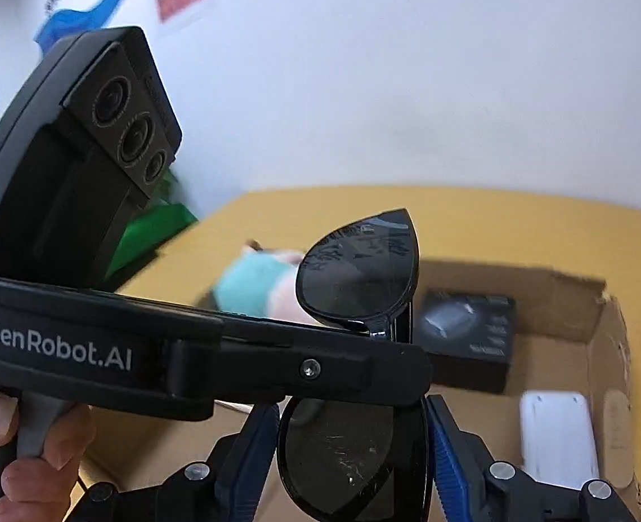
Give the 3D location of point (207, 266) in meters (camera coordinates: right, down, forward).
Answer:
(-0.223, 0.006, 0.661)

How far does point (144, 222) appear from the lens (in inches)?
46.53

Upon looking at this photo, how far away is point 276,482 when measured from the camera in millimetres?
251

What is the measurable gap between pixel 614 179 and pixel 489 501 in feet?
2.738

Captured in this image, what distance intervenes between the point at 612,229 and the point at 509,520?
0.697 m

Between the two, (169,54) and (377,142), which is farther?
(169,54)

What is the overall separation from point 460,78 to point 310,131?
409 mm

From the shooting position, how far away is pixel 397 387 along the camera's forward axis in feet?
0.308

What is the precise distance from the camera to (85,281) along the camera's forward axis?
0.303 ft

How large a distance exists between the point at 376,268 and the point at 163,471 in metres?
0.306

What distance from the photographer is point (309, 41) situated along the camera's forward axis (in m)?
0.752

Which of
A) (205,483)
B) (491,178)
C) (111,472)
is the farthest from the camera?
(491,178)

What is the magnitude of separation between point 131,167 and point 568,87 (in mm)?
797

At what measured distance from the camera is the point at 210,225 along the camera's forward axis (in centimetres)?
88.4

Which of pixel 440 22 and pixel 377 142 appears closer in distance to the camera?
pixel 440 22

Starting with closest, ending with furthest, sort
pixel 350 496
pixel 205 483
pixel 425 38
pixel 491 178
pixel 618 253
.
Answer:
pixel 205 483 < pixel 350 496 < pixel 618 253 < pixel 425 38 < pixel 491 178

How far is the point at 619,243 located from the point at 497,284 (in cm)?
37.4

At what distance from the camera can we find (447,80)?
2.173 ft

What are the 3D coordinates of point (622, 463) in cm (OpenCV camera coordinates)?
(19.0, 11.9, 12.6)

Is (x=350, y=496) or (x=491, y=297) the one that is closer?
(x=350, y=496)

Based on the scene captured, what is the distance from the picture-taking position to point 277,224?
763mm

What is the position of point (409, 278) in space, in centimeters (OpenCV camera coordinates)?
(3.3, 0.6, 12.7)

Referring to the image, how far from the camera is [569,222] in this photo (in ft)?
1.783
